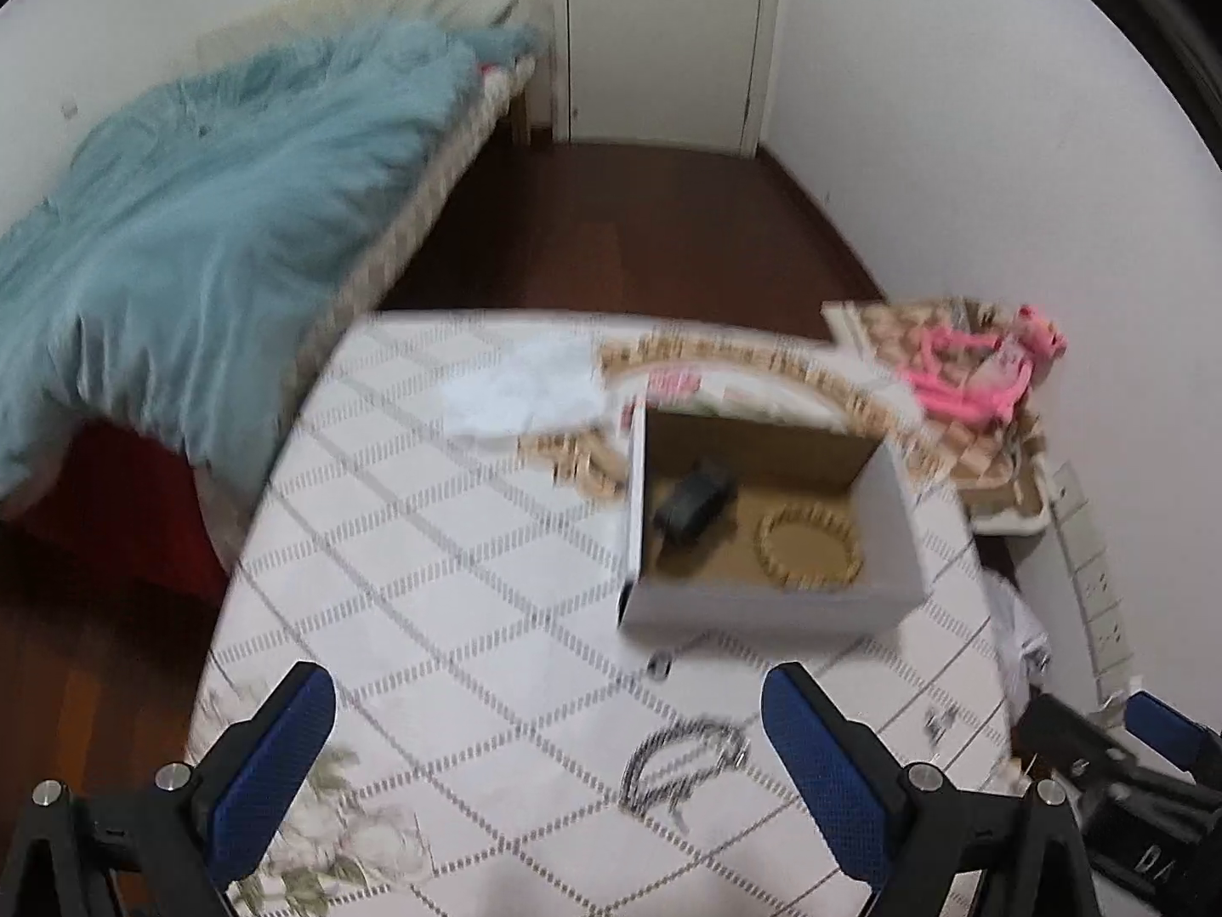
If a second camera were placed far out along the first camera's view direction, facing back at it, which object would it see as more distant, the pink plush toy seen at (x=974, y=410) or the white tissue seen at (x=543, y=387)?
the white tissue

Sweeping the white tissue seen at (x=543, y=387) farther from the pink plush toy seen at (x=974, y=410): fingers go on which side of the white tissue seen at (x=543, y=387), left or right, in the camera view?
right

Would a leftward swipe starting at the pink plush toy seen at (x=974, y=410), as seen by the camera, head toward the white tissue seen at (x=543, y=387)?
yes

